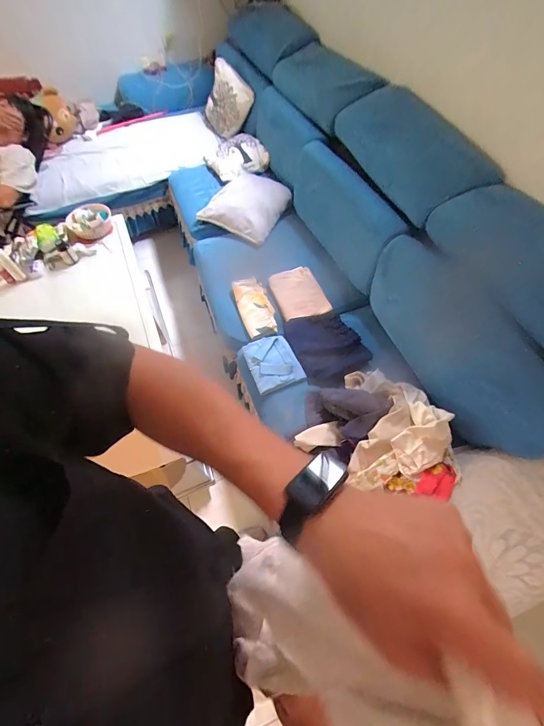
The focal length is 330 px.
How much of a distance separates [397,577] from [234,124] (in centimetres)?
291.1

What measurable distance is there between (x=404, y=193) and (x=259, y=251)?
31.02 inches

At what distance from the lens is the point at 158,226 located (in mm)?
2324

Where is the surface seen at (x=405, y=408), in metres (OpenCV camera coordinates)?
(0.413, 0.141, 1.029)

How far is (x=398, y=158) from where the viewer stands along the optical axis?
132.1 centimetres

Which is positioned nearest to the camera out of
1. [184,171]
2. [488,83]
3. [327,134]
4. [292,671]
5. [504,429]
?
[292,671]

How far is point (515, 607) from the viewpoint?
753mm

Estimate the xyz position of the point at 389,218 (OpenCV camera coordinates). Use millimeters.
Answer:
(490, -602, 1388)

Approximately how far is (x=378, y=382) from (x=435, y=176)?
785 mm

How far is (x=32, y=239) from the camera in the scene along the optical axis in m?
1.569

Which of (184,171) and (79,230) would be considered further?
(184,171)

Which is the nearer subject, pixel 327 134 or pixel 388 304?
pixel 388 304

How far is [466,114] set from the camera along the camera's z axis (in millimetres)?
1473

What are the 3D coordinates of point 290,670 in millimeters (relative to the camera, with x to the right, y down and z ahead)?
(16, 279, 303)

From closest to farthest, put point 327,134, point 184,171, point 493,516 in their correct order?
1. point 493,516
2. point 327,134
3. point 184,171

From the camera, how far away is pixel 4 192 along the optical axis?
1668 mm

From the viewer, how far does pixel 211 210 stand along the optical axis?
68.93 inches

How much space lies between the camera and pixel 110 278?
172.9 cm

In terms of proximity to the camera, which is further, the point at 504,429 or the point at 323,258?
the point at 323,258

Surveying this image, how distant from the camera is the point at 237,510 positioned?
1.355m

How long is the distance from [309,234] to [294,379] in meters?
0.834

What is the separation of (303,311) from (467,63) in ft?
4.251

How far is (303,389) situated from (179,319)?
3.842 feet
